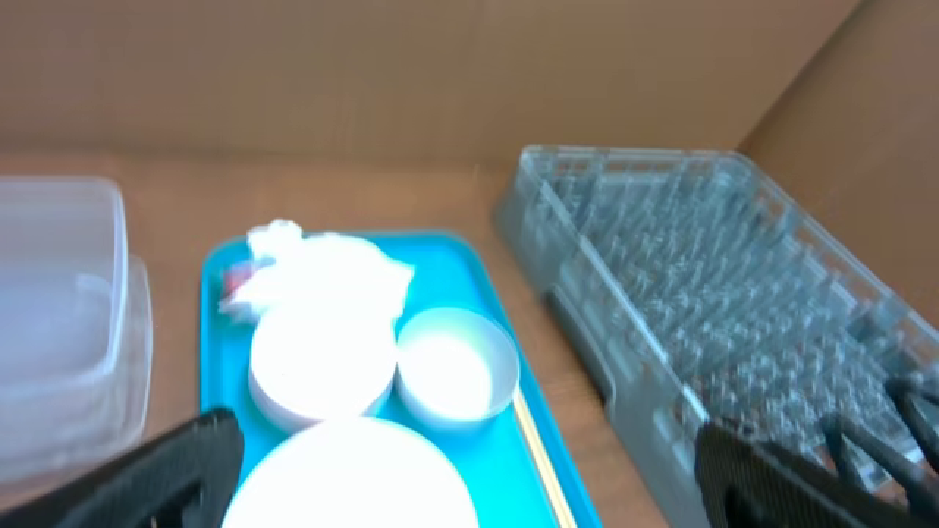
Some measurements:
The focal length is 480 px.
- how far ahead of the gripper tips is the bowl @ (458, 354) along its axis
- about 13.1 in
- side-to-side offset of the bowl @ (458, 354) from fingertips
- left: 0.6 in
